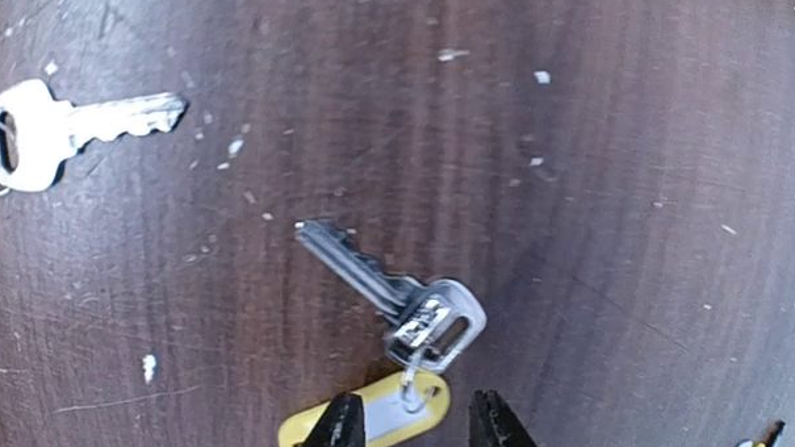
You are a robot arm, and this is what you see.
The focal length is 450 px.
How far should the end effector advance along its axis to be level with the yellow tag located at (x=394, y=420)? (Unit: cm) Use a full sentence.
For the fingertips to be even with the yellow tag located at (x=394, y=420), the arm must advance 1.1 centimeters.

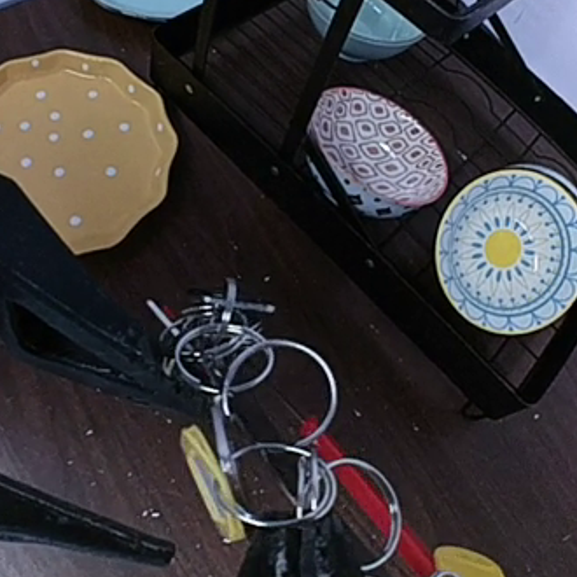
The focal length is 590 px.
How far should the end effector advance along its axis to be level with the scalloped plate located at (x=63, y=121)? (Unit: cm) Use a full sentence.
For the fingertips to be even with the scalloped plate located at (x=63, y=121), the arm must advance 38.8 centimeters.

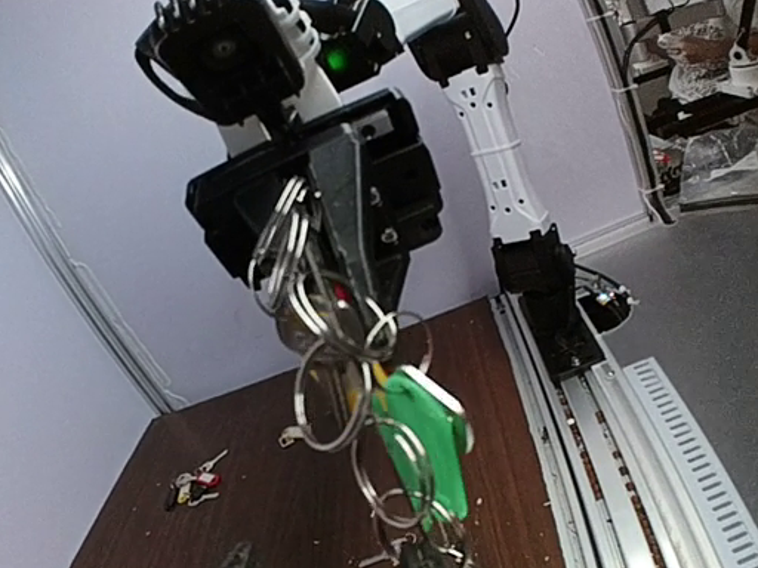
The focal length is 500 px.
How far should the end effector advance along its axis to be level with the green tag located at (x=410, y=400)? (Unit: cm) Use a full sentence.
For the fingertips to be even with the green tag located at (x=410, y=400), the arm must advance 2.2 centimeters.

